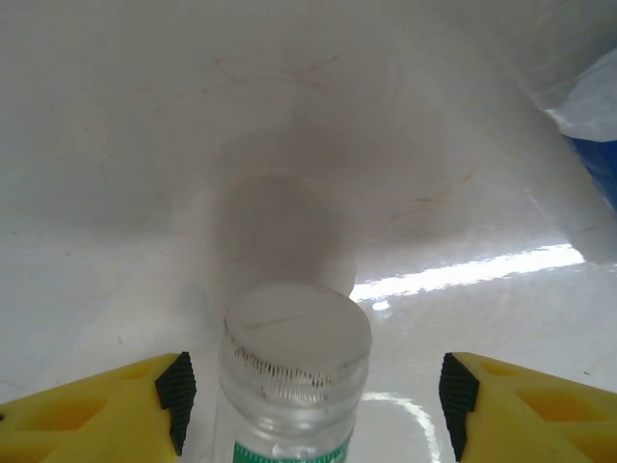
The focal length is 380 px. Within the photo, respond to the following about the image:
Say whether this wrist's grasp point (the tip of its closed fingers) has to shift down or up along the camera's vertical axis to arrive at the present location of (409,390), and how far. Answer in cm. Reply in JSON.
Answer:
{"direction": "down", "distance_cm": 2.5}

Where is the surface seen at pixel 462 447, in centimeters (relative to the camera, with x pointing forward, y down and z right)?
(8.2, 4.7, 3.3)

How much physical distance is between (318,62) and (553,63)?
0.060m

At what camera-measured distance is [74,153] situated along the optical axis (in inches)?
4.44

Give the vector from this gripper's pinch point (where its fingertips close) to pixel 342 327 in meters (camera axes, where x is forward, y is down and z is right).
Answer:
(0.002, -0.011, 0.007)

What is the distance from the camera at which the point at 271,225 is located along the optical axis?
0.118m

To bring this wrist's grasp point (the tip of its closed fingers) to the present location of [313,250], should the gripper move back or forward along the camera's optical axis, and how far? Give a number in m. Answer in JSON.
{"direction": "forward", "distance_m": 0.027}

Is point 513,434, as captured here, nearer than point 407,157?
Yes

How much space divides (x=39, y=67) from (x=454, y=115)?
0.376 ft

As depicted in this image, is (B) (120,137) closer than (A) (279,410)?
No

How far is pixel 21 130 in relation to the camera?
4.37 inches

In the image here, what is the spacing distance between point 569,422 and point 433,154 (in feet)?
0.231

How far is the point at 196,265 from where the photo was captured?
0.413ft

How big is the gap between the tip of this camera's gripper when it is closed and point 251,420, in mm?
19

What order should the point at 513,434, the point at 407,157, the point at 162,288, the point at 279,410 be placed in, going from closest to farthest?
the point at 513,434
the point at 279,410
the point at 407,157
the point at 162,288

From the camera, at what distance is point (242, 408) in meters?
0.090

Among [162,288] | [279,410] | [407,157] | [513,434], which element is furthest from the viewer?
[162,288]

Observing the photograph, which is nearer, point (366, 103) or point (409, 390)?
point (366, 103)

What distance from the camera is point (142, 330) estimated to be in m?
0.138

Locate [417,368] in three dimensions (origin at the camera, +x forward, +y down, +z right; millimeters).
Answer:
(137, 50, 39)

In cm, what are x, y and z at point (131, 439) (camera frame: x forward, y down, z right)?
(6.5, 3.6, -3.1)

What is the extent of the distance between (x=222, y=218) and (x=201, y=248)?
1.3 cm

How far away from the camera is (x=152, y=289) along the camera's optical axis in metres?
0.131

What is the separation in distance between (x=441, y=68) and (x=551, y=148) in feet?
0.126

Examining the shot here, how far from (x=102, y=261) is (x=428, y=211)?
108mm

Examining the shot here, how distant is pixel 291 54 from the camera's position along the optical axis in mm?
98

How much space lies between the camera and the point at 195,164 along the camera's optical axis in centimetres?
11.2
